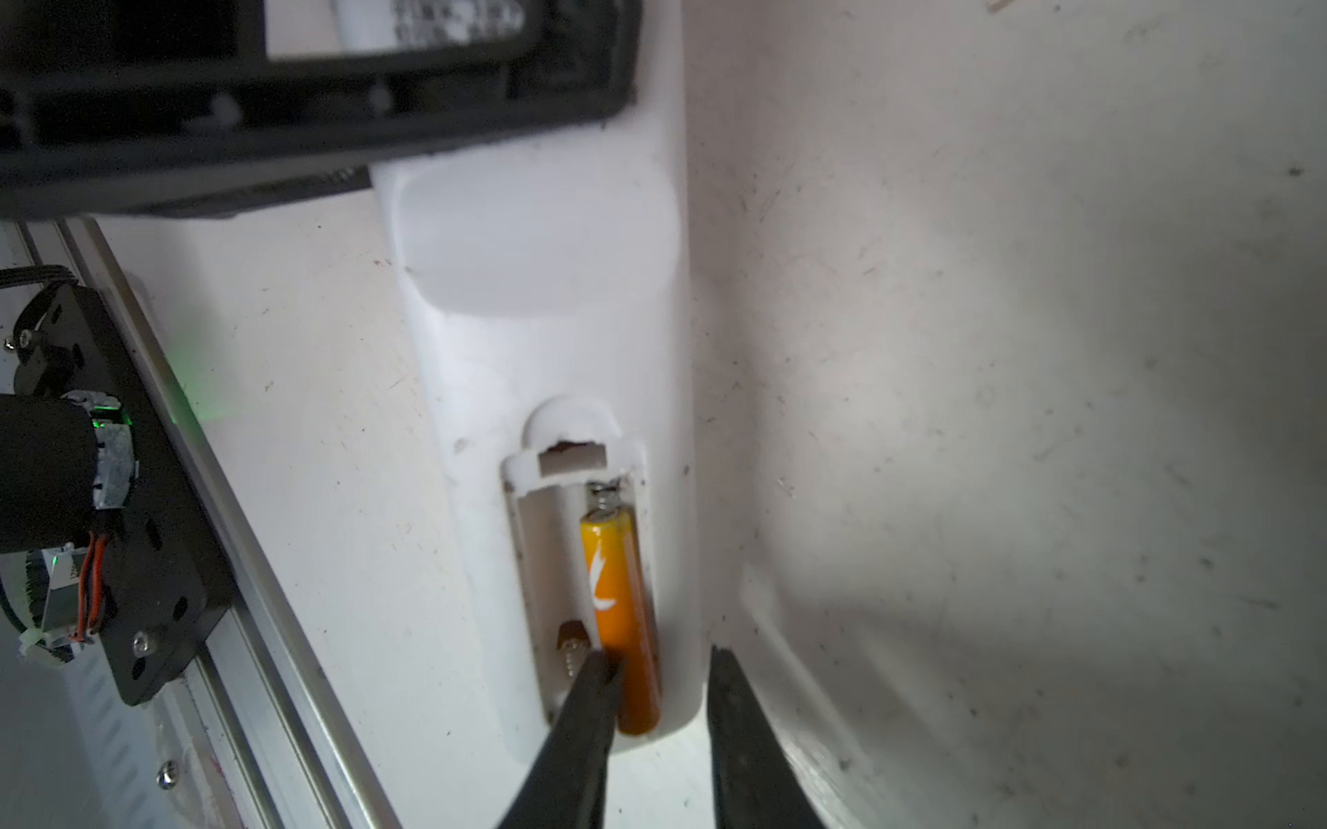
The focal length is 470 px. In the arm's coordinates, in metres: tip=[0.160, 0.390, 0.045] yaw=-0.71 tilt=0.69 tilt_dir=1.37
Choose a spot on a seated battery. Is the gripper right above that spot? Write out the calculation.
Seated battery: pixel (617, 596)
Where the gripper would land: (656, 673)
Error right in the image ≈ -0.002 m
Error up in the image ≈ 0.016 m
Image right, in the arm's axes = (cos(yaw), sin(yaw)) = (cos(-0.71), sin(-0.71)) = (0.758, -0.652)
Image up, in the arm's axes = (-sin(yaw), cos(yaw)) = (0.652, 0.758)
Move = error right × image right + error up × image up = -0.002 × (0.758, -0.652) + 0.016 × (0.652, 0.758) = (0.009, 0.013) m
New position = tip + move = (0.160, 0.390) + (0.009, 0.013) = (0.169, 0.403) m
Length of the move = √(0.009² + 0.013²) = 0.016 m
Lined up (within 0.02 m)? 0.016 < 0.02, so yes
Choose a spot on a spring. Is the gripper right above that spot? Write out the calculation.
Spring: pixel (603, 494)
Where the gripper would land: (656, 673)
Error right in the image ≈ -0.004 m
Error up in the image ≈ 0.034 m
Image right, in the arm's axes = (cos(yaw), sin(yaw)) = (cos(-0.71), sin(-0.71)) = (0.758, -0.652)
Image up, in the arm's axes = (-sin(yaw), cos(yaw)) = (0.652, 0.758)
Move = error right × image right + error up × image up = -0.004 × (0.758, -0.652) + 0.034 × (0.652, 0.758) = (0.019, 0.028) m
New position = tip + move = (0.160, 0.390) + (0.019, 0.028) = (0.179, 0.418) m
Length of the move = √(0.019² + 0.028²) = 0.034 m
Lined up (within 0.02 m)? 0.034 ≥ 0.02, so no
